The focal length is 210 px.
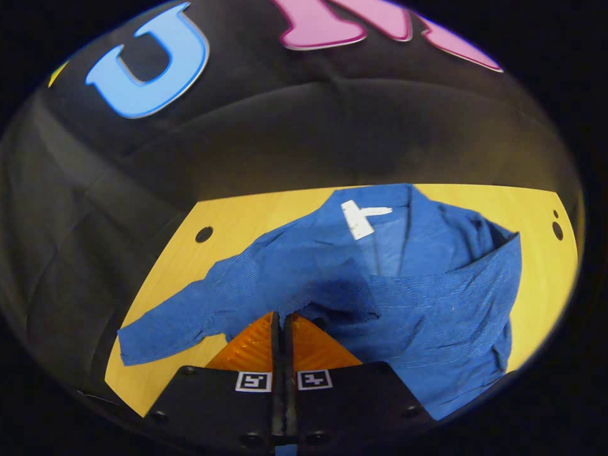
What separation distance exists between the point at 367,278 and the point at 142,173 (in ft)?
1.886

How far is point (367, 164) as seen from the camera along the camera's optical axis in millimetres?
365

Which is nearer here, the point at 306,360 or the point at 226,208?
the point at 306,360

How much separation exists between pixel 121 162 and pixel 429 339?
0.728 meters

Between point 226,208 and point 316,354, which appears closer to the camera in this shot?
point 316,354

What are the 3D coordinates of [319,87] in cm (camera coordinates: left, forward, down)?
(-3.3, 23.9, -24.2)

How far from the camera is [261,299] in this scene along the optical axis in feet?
0.902

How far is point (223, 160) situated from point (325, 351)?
1.448 ft

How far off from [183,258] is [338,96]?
0.497 m

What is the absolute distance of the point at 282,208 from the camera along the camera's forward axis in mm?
448

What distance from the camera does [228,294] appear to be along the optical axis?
29.6 centimetres

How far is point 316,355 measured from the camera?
0.081 meters

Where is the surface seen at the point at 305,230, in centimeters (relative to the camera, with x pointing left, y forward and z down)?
(-0.3, 37.3, 0.6)

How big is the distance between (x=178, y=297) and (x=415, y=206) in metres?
0.480

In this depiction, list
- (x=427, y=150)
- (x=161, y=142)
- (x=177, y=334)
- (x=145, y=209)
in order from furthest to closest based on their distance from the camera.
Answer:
1. (x=145, y=209)
2. (x=161, y=142)
3. (x=427, y=150)
4. (x=177, y=334)

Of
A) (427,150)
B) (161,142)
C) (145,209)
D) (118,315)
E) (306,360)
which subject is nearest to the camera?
(306,360)

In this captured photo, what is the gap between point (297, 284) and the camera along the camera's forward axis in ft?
0.934

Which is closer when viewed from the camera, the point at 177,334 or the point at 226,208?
the point at 177,334

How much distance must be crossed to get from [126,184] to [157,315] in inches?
16.35

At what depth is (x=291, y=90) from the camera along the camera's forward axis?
0.817ft

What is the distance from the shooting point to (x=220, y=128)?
1.054 ft

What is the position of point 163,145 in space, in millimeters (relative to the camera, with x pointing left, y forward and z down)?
(310, 344, -220)

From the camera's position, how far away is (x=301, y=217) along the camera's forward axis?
0.405 metres
